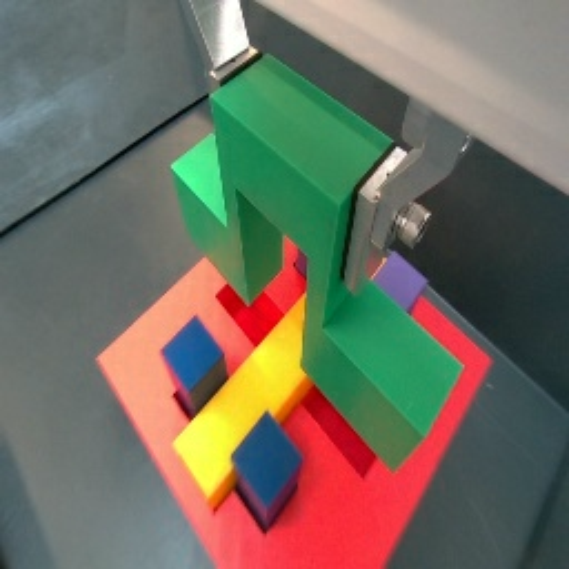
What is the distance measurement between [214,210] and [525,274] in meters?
0.277

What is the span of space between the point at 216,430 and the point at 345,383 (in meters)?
0.107

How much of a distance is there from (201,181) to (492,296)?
0.953 ft

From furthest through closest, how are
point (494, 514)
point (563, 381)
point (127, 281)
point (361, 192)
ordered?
point (127, 281)
point (563, 381)
point (494, 514)
point (361, 192)

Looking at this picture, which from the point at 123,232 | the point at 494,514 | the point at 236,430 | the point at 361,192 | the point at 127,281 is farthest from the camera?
the point at 123,232

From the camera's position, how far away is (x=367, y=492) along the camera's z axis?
240 millimetres

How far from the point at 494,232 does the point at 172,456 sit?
303mm

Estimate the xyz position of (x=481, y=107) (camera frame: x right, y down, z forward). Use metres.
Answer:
(0.039, -0.025, 0.066)

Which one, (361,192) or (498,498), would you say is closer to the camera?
(361,192)

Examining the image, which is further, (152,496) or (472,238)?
(472,238)

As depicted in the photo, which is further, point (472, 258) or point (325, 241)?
point (472, 258)

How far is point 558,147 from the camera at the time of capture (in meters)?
0.060

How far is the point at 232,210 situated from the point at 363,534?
0.596 ft

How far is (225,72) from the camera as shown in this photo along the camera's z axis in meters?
0.139

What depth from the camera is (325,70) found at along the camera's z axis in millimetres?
382

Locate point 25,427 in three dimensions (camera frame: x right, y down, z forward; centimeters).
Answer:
(-22.7, 9.7, 30.8)

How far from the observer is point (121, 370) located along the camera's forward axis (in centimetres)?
27.5

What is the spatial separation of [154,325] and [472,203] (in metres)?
0.292

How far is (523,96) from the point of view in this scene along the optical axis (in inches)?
2.35

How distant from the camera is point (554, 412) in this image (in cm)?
32.1

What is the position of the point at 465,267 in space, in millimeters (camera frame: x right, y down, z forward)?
(185, -12, 340)

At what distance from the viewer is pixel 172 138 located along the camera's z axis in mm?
479

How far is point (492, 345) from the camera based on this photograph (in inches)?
13.75
